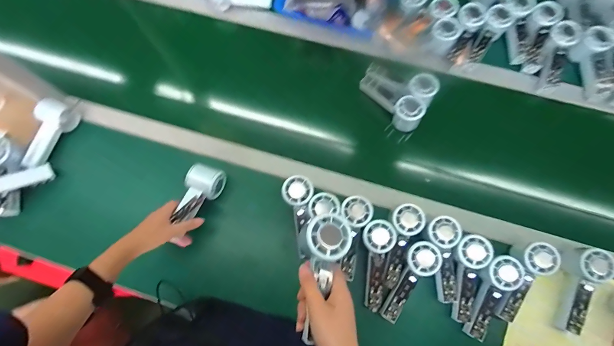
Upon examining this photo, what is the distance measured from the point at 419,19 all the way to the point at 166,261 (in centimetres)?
76.6

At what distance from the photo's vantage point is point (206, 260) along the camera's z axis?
699 mm

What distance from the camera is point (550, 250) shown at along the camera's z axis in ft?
1.729

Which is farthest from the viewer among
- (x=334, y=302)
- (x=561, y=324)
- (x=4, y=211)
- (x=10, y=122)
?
(x=10, y=122)

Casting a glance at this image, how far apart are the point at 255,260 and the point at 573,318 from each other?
595 millimetres

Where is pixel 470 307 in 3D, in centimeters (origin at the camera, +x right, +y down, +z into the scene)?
(29.0, 23.9, 55.0)

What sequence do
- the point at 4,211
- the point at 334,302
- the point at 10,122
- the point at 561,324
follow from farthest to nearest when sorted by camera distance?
1. the point at 10,122
2. the point at 4,211
3. the point at 561,324
4. the point at 334,302

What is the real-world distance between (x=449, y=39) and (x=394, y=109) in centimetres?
19.9

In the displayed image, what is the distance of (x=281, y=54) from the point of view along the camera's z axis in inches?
42.41

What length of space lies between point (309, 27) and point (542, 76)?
0.523m

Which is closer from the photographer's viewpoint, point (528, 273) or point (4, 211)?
point (528, 273)

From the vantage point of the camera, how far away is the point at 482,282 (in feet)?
1.802

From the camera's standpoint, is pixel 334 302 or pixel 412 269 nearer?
pixel 334 302

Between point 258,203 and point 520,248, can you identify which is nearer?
point 520,248

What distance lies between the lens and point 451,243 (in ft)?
1.791

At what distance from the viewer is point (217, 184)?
61.0 cm

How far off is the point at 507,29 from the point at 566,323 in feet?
1.945

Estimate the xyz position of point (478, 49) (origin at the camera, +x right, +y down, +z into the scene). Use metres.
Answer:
(0.369, -0.266, 0.677)

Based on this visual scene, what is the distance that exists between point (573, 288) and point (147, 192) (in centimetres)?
82.8

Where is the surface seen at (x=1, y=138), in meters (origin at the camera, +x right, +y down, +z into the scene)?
(-0.610, -0.069, 0.627)

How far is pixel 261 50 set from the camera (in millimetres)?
1078

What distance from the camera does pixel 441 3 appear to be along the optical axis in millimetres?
690

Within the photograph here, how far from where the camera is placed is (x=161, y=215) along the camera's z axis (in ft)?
1.814
